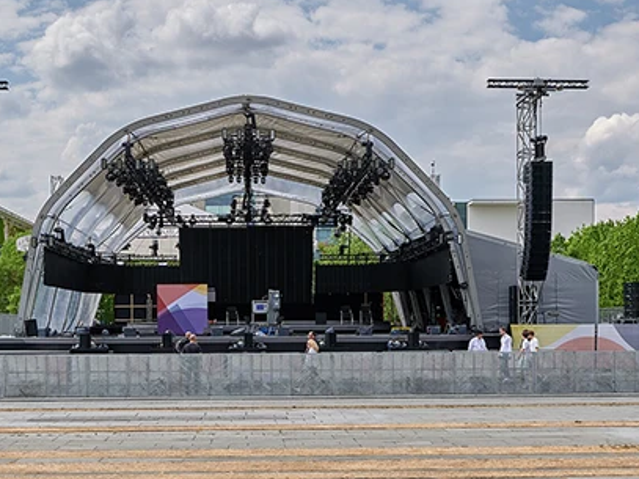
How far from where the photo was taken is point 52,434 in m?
17.5

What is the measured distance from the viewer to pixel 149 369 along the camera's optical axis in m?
26.0

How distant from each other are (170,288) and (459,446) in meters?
21.1

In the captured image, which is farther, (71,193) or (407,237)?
(407,237)

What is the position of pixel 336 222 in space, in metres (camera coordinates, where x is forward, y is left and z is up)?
(63.70, -1.01, 1.05)

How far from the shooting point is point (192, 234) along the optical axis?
193 ft

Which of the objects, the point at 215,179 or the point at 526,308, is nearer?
the point at 526,308

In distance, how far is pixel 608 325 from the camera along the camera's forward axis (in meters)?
32.9

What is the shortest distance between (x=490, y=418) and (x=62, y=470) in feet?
31.0

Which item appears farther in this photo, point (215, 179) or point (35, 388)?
point (215, 179)

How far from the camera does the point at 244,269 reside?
5874 centimetres

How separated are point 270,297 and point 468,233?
1297cm

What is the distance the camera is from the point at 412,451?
15.1 metres

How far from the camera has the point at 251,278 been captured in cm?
5875

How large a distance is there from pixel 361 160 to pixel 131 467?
3866 centimetres

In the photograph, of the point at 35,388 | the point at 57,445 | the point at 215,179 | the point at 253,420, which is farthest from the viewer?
the point at 215,179

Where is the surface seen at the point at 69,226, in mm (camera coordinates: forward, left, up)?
(54343, 13181, 665)

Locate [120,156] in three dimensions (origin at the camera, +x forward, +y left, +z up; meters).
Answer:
(48.37, 9.34, 3.89)

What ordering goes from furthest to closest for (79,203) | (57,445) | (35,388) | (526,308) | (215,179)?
(215,179)
(79,203)
(526,308)
(35,388)
(57,445)

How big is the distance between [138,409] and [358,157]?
30.9 meters

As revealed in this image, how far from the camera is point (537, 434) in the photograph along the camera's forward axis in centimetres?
1736

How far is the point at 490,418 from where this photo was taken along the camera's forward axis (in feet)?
65.9

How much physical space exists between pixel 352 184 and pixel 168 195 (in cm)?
1153
